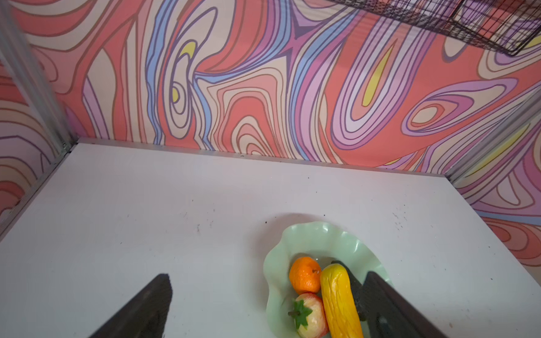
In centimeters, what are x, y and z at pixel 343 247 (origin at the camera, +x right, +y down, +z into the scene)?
(14.3, 14.4, 41.1)

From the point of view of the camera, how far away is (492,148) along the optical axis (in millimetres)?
677

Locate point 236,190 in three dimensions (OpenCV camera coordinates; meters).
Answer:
(-0.083, 0.049, 0.498)

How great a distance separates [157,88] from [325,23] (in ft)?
1.28

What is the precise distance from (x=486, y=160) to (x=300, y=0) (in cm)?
75.7

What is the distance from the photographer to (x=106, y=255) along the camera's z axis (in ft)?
1.13

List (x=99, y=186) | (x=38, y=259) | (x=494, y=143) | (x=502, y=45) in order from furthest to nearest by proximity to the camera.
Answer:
(x=494, y=143) > (x=502, y=45) > (x=99, y=186) > (x=38, y=259)

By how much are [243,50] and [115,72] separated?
0.28m

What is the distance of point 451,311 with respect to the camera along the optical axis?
423 millimetres

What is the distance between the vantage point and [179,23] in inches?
15.61

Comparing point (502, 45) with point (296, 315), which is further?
point (502, 45)

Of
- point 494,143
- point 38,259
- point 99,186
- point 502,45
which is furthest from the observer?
point 494,143

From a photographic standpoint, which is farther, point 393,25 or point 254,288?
point 393,25

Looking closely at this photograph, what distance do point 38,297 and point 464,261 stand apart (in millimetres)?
837

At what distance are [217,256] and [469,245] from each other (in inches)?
25.15

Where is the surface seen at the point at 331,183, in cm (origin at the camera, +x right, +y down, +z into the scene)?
(17.2, 3.9, 59.0)

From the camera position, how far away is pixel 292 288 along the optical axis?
0.38m

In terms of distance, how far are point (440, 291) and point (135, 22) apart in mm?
797

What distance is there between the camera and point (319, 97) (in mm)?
533

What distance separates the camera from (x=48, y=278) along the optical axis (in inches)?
11.98

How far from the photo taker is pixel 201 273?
1.182 feet

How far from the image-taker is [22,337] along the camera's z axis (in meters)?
0.26

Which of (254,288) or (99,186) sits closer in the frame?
(254,288)
